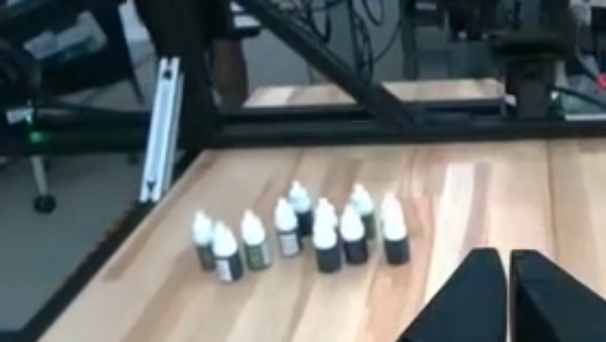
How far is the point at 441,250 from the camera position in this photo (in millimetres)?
557

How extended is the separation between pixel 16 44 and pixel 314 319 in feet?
1.759

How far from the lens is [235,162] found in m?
0.776

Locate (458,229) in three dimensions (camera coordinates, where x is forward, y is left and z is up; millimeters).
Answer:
(579, -131, -49)

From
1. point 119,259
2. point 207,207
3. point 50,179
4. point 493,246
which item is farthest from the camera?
point 50,179

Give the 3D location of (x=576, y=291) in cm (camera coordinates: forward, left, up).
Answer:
(8.4, -3.4, -1.5)

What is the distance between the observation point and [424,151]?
72.3 centimetres

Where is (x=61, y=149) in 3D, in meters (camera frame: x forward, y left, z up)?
(0.873, 0.269, 0.024)

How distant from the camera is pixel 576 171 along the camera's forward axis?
2.079ft

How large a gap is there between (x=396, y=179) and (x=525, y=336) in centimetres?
59.7

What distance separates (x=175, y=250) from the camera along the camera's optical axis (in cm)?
63.2

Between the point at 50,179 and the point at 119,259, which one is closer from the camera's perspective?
the point at 119,259

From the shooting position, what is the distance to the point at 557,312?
7.8 centimetres

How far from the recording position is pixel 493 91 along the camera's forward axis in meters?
0.811

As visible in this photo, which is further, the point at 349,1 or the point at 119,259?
the point at 349,1

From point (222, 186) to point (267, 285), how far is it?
0.195 metres

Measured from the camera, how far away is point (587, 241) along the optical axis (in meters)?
0.528

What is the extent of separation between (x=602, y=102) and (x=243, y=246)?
0.384m

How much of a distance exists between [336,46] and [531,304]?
1802 millimetres

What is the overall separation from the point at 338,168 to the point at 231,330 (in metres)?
0.249

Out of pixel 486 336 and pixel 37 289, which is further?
pixel 37 289

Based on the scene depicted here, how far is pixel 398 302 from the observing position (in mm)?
507

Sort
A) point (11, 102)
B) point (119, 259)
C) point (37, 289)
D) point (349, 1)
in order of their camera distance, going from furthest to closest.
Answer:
point (37, 289) > point (349, 1) > point (11, 102) > point (119, 259)
